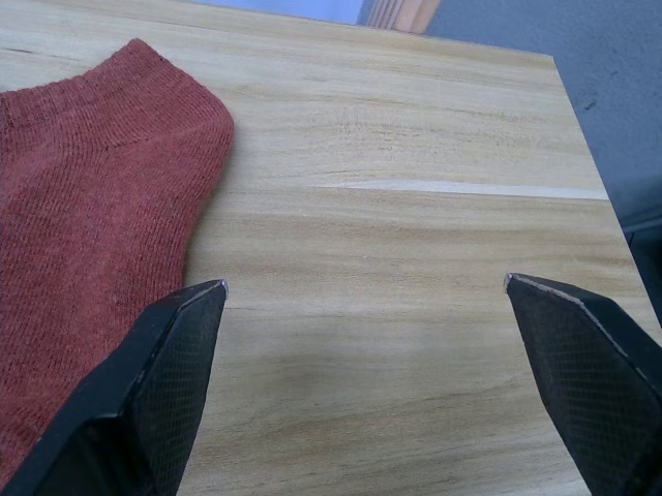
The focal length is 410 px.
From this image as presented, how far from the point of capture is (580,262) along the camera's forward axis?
178mm

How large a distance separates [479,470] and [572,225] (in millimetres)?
119

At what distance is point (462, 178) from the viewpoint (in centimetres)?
18.5

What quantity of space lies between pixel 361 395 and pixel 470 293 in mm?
59

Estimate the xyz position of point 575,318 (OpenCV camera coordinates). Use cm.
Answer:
(4.6, 1.3, 7.5)

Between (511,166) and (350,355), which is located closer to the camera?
(350,355)

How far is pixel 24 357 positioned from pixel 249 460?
69mm

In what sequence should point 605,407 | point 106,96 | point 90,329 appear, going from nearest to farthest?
1. point 605,407
2. point 90,329
3. point 106,96

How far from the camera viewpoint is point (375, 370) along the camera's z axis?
140 mm

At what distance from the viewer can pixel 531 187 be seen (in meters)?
0.192

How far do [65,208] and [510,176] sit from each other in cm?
18.5

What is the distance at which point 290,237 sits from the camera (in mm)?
151

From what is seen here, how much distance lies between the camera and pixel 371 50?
20.8cm

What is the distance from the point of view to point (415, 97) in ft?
0.658

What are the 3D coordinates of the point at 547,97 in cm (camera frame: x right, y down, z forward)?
(12.1, -8.4, 22.6)

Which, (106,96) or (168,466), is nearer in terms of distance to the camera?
(168,466)

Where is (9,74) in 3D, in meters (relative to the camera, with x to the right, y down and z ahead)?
(-0.122, -0.065, 0.151)

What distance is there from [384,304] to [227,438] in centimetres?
6.9

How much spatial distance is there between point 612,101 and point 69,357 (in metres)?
0.808

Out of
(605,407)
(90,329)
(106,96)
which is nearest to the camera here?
(605,407)

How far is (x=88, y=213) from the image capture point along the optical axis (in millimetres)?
138

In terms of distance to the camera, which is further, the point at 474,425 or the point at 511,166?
the point at 511,166

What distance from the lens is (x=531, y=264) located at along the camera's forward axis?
17.1 centimetres
